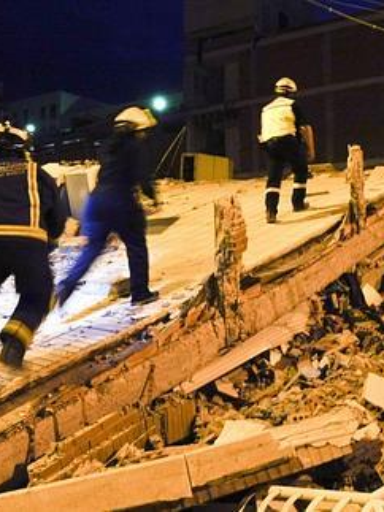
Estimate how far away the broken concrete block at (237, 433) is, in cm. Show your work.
Opposite edges: (213, 441), (268, 427)
Actual span ≈ 36.3 cm
Span in the image = sqrt((268 - 213)^2 + (441 - 427)^2) = 57 px
Focal length ≈ 630 px
Distance = focal length * actual span / span in the image = 630 * 36.3 / 57 = 401.2 cm
